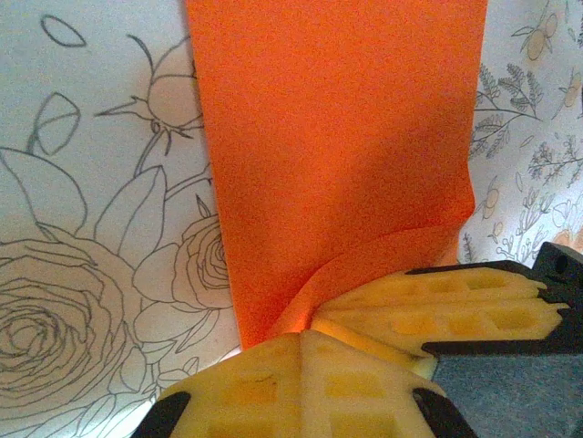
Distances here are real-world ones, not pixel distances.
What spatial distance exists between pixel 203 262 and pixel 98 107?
0.127 feet

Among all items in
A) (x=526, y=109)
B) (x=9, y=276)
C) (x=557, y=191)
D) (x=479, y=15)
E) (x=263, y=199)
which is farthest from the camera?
(x=557, y=191)

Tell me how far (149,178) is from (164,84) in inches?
0.72

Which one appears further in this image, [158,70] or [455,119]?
[455,119]

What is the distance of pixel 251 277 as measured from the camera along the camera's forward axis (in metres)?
0.09

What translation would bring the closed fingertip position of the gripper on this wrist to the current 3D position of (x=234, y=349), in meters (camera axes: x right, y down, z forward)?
(-0.018, 0.001, 0.003)

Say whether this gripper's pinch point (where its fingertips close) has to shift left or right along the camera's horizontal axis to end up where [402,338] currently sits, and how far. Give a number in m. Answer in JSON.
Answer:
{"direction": "right", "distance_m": 0.024}

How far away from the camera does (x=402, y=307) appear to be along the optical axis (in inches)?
3.93

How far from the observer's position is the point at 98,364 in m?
0.08

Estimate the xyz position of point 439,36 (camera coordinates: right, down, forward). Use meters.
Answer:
(0.043, -0.054, 0.103)

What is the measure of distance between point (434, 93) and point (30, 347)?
122 mm

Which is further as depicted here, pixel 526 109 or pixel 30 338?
pixel 526 109

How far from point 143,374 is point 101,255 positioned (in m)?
0.03

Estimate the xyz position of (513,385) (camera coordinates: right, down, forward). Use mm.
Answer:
(46, 35, 74)

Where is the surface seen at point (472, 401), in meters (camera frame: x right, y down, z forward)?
(0.039, 0.040, 0.077)

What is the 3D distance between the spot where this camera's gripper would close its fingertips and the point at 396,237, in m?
0.05

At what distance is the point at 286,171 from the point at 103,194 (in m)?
0.04

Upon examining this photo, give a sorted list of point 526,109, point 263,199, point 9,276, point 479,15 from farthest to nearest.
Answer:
1. point 526,109
2. point 479,15
3. point 263,199
4. point 9,276

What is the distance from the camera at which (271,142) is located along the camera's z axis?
83mm

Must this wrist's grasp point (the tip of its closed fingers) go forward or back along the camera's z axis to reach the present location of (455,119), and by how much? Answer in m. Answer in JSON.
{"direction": "forward", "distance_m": 0.025}

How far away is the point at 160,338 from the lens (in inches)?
3.27

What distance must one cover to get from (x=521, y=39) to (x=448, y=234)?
0.07 m

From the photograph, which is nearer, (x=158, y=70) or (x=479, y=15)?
(x=158, y=70)

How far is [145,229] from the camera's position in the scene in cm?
7.3

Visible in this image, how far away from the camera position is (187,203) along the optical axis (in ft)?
0.25

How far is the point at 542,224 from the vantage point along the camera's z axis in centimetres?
19.1

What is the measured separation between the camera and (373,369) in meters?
0.07
